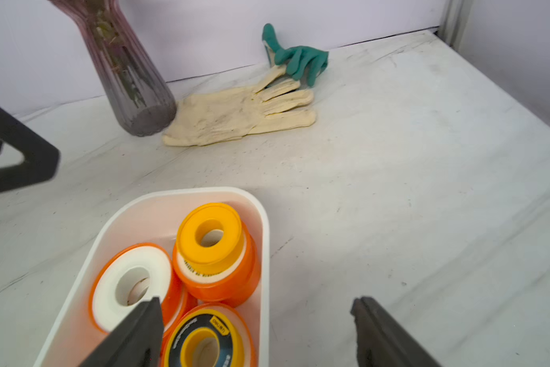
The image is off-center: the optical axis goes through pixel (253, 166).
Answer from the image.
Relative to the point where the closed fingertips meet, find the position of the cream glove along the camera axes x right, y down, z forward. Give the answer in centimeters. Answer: -4.9, -12.2, 35.7
